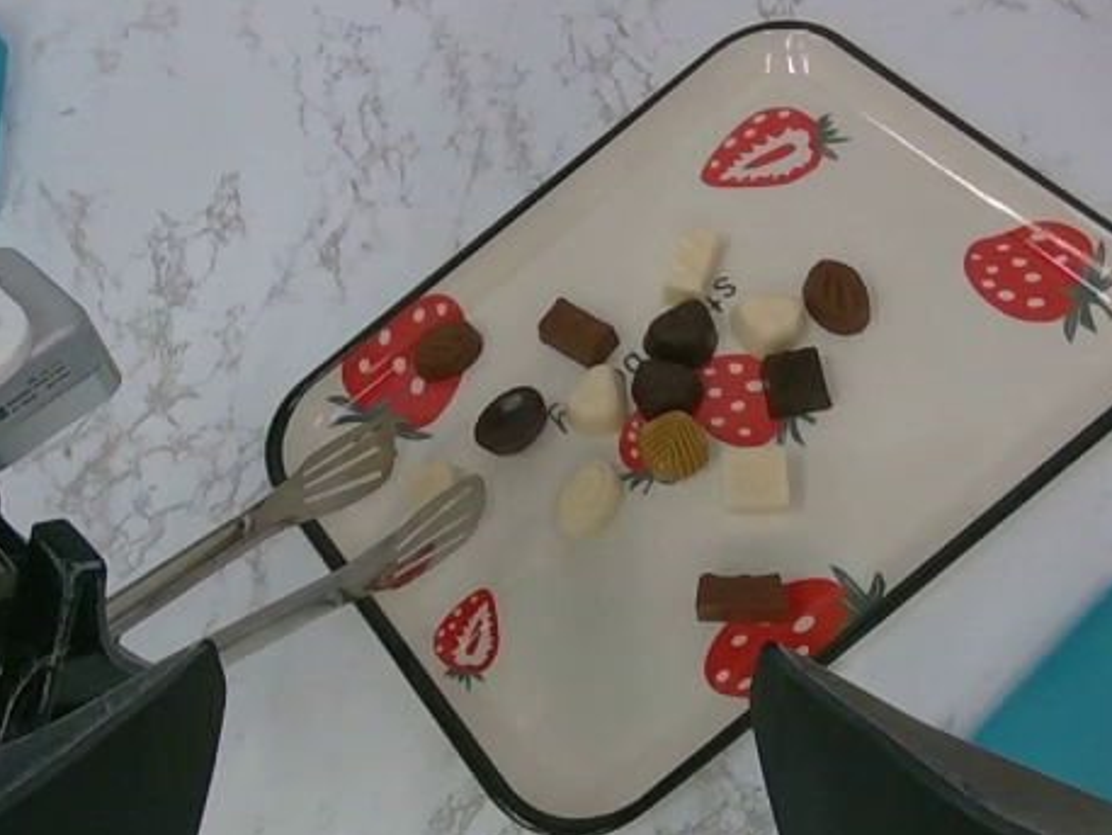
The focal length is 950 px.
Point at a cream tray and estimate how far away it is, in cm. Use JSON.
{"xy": [887, 479], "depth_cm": 40.0}
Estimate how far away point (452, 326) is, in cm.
46.5
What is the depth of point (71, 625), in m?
0.25
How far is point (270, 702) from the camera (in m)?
0.45
